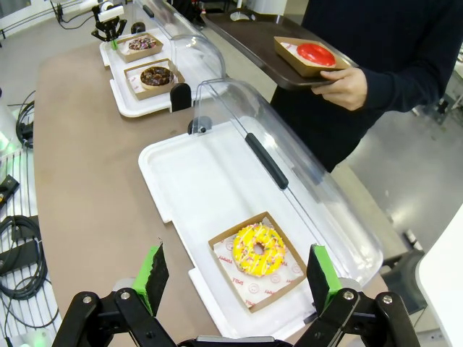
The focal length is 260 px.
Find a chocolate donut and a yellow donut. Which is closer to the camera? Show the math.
Chocolate donut: at (156, 76), depth: about 67.0 cm
Yellow donut: at (259, 265), depth: about 42.6 cm
Depths: 42.6 < 67.0
Answer: yellow donut
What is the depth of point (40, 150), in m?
0.529
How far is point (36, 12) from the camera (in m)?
2.390
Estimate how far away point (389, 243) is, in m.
1.522
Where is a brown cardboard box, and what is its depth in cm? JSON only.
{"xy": [306, 70], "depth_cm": 40.3}
